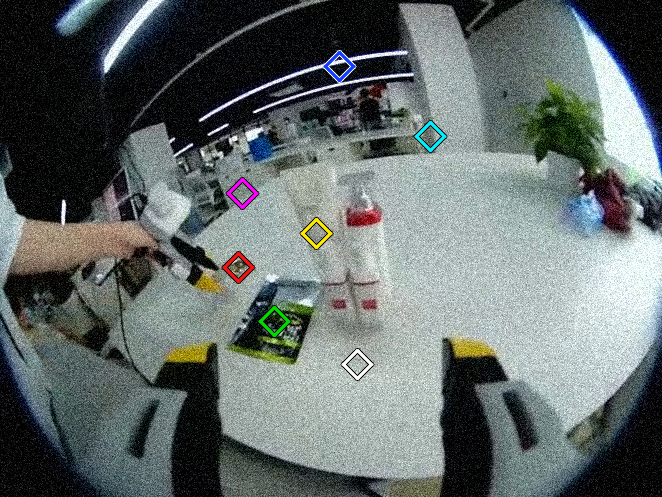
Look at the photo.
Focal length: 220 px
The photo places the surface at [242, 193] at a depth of 2.854 m.
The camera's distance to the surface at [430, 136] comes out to 2.243 m.
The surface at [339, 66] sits 3.922 m from the camera.
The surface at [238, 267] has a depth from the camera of 0.449 m.
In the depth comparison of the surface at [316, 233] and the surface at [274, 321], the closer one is the surface at [316, 233].
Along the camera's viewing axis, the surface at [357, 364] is 0.210 m out.
